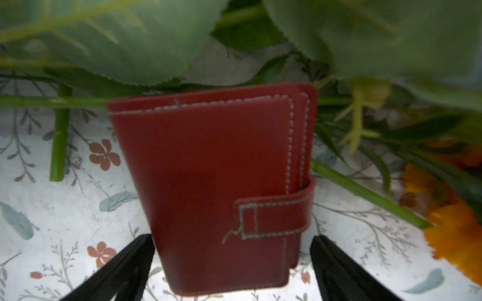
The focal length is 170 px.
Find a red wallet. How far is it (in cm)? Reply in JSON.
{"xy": [216, 148], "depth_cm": 6.4}
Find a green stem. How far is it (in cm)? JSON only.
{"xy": [320, 168], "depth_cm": 8.5}
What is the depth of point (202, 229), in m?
0.077
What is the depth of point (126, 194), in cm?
10.5
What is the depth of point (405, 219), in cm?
8.9
